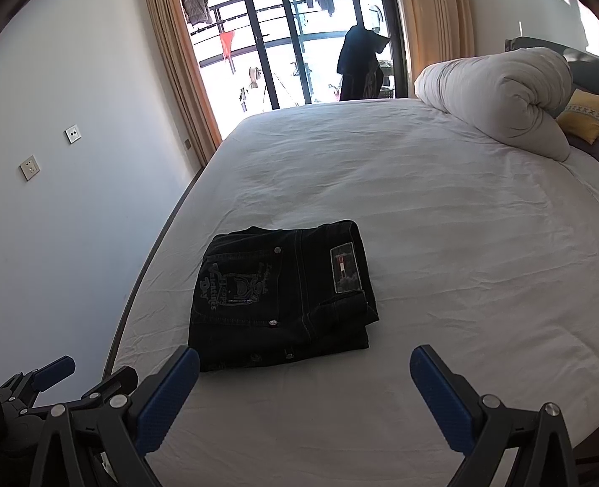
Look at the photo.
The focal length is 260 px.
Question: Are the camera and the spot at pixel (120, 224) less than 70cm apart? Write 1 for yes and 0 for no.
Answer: 0

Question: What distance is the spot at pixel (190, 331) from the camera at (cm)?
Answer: Approximately 31.3cm.

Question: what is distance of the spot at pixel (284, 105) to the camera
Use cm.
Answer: Approximately 247.1cm.

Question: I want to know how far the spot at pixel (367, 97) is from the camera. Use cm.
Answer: Approximately 193.8cm.

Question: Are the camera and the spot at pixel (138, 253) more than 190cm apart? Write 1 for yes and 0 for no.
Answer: 0

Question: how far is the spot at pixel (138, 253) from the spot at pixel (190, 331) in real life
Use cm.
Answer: Approximately 143.7cm.

